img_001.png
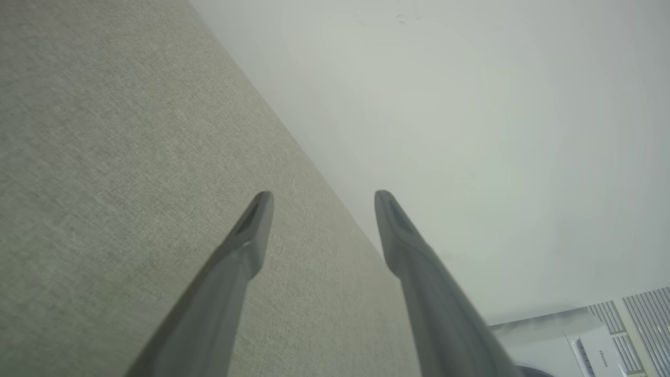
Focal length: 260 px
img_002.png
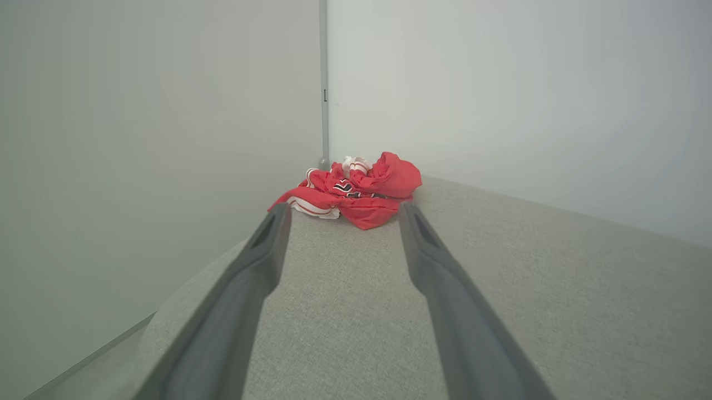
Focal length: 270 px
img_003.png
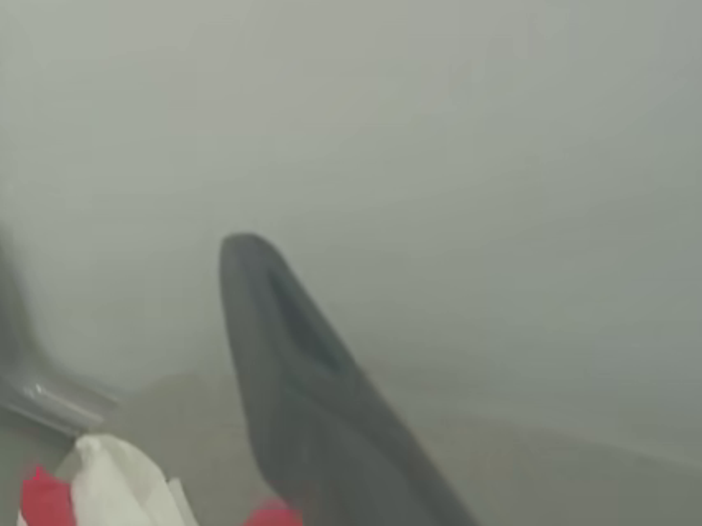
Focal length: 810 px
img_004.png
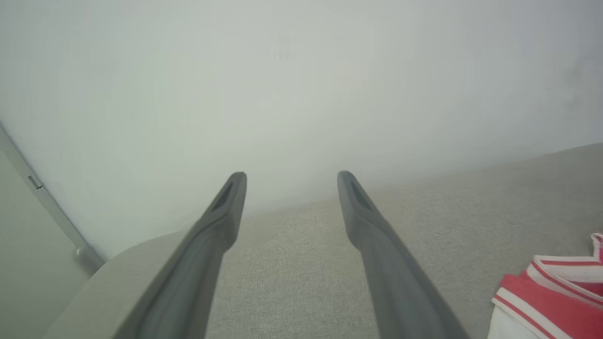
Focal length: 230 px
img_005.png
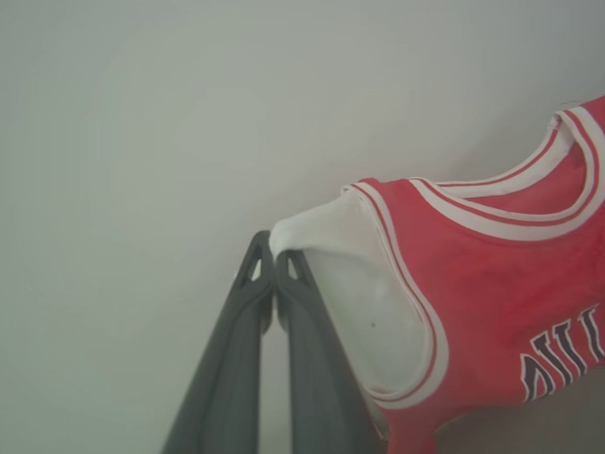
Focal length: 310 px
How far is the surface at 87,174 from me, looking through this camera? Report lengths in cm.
Approx. 24.1 cm.
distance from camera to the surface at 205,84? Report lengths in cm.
Approx. 24.0 cm.
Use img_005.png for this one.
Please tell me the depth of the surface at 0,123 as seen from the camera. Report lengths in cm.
Approx. 21.2 cm.
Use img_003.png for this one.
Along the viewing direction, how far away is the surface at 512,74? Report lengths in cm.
Approx. 48.9 cm.
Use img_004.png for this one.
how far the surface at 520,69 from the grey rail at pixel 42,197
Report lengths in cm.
Approx. 122.7 cm.
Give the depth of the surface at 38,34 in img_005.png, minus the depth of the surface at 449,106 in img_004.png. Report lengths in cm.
-35.2 cm.
